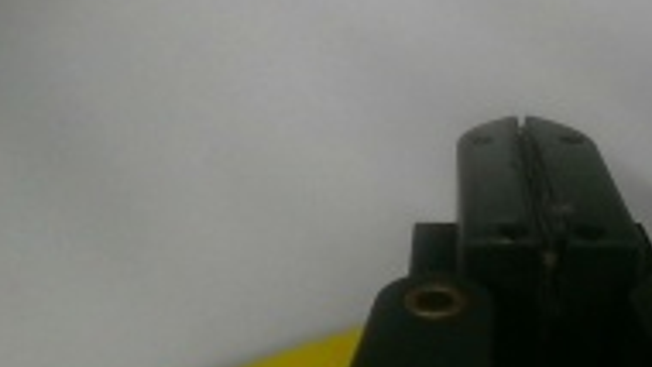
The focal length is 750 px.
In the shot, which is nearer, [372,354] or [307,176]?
[372,354]

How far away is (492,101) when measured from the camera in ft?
0.464

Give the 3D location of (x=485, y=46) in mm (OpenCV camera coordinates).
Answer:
(32, -28, 147)

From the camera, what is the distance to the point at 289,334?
0.131m

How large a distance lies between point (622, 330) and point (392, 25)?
9.6cm

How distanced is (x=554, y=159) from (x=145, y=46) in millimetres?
103

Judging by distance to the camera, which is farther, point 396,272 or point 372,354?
point 396,272

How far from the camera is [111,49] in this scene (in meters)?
0.166

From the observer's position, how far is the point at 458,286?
7.4 centimetres

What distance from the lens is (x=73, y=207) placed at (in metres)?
0.151

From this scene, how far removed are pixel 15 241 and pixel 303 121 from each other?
0.058 meters

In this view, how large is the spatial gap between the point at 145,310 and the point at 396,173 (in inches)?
1.98

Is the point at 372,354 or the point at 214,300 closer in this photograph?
the point at 372,354

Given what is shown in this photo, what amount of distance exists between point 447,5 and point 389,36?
14 mm

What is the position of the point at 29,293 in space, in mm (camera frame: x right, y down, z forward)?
(-52, 19, 145)

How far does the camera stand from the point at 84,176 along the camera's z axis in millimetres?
153

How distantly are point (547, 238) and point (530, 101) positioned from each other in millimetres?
68

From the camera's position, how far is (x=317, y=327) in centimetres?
13.0

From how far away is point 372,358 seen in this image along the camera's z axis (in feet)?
0.215

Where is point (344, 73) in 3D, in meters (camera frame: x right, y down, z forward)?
(0.004, -0.022, 0.151)

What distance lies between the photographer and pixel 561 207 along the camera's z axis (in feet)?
0.263
